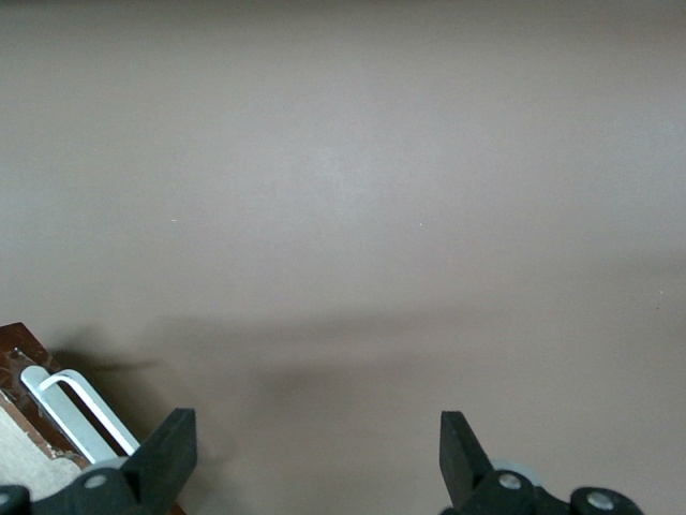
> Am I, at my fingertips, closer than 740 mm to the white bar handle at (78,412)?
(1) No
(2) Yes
2
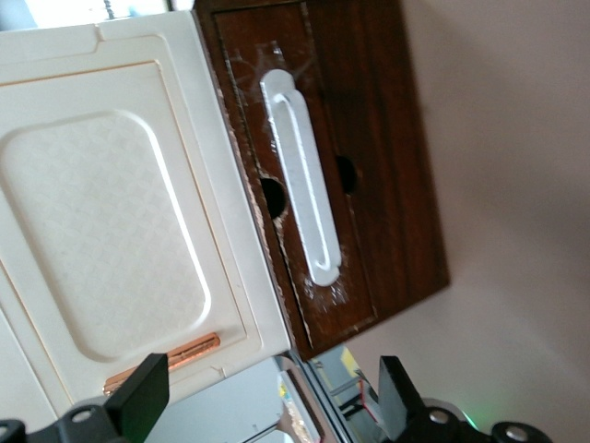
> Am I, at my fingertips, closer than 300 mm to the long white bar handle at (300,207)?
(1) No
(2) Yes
2
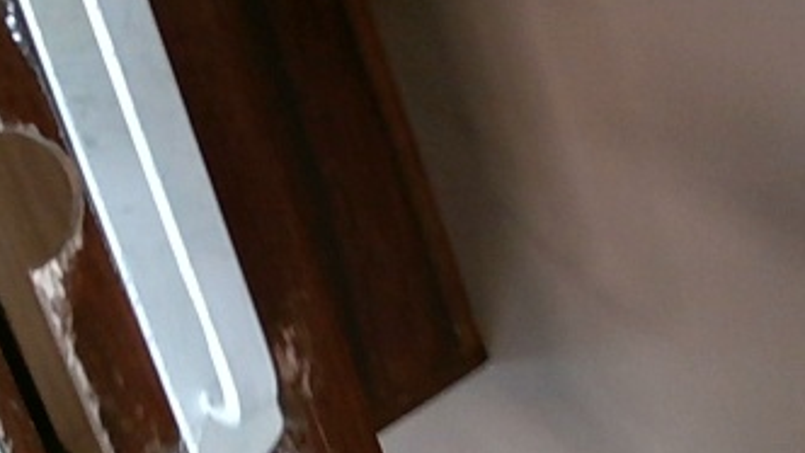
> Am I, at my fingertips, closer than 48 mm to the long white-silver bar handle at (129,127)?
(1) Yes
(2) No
2
